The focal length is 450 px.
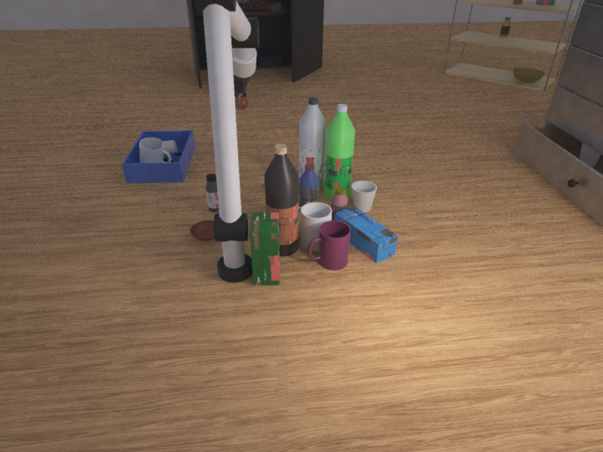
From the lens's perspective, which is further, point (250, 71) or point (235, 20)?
point (250, 71)

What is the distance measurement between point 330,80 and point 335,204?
5.054 feet

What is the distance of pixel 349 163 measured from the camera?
143.0cm

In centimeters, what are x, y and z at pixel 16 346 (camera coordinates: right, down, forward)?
(-62.1, 26.3, 97.3)

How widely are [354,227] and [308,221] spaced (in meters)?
0.134

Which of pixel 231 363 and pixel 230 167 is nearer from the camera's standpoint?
pixel 231 363

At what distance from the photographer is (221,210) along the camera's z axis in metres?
1.065

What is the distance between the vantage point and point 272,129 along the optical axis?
6.585 ft

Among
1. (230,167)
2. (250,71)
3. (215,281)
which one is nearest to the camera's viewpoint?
(230,167)

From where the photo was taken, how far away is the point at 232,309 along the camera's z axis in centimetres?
107.2

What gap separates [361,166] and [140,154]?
0.811m

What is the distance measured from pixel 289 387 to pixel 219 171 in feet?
1.624

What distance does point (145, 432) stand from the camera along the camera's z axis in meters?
0.812

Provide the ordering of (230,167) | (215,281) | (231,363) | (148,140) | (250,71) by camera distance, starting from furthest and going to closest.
(148,140) → (250,71) → (215,281) → (230,167) → (231,363)

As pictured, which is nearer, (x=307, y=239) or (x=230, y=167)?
(x=230, y=167)

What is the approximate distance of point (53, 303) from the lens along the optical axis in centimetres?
108.5

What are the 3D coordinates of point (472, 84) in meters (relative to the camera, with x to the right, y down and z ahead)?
(0.992, -0.821, 2.597)

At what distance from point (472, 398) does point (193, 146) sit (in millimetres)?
1372

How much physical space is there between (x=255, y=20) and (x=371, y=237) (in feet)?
2.057

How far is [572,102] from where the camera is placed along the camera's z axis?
1.584 m

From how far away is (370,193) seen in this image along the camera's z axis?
1387 mm

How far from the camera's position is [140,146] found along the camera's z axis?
1.569m

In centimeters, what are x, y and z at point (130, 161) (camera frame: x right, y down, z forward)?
(-61.8, -23.3, 161.8)
